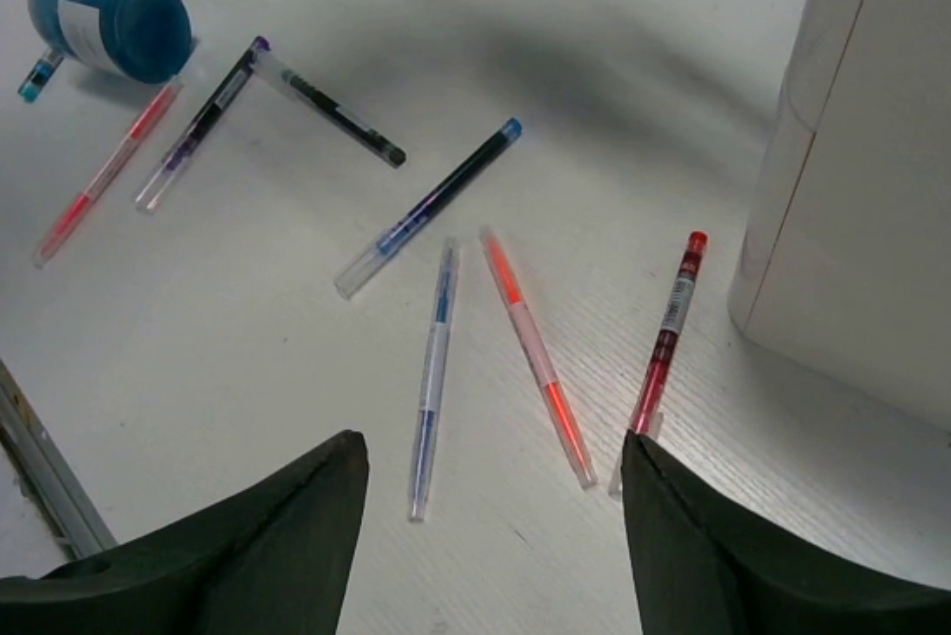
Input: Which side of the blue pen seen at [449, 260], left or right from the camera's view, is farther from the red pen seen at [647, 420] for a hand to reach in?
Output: left
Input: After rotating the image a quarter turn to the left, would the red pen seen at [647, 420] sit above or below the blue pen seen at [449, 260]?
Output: above
